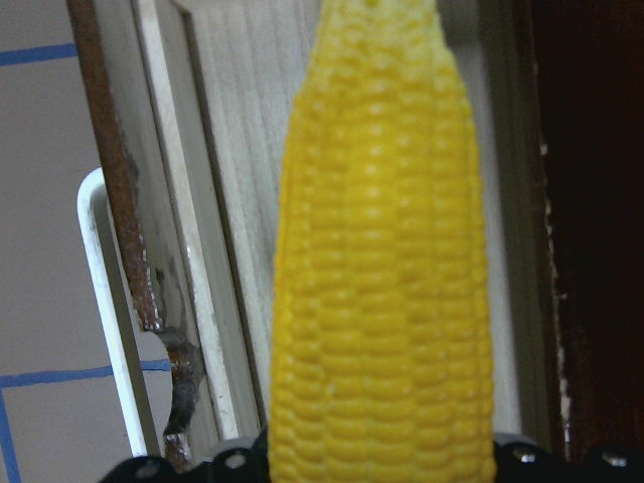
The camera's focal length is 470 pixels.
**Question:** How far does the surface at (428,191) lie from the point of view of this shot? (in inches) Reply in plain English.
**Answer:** Along the camera's viewing axis, the surface at (428,191) is 4.2 in out.

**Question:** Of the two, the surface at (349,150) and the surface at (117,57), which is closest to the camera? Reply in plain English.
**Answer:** Comparing the surface at (349,150) with the surface at (117,57), the nearer to the camera is the surface at (349,150).

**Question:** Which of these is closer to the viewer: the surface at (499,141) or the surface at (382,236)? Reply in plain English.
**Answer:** Of the surface at (499,141) and the surface at (382,236), the camera is closer to the surface at (382,236).

